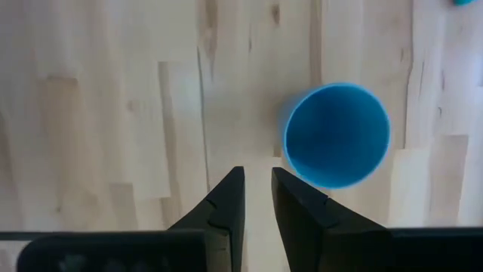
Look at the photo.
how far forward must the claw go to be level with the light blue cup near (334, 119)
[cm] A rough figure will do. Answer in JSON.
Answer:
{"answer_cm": 15}
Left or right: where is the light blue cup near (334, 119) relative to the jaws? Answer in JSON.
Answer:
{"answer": "right"}
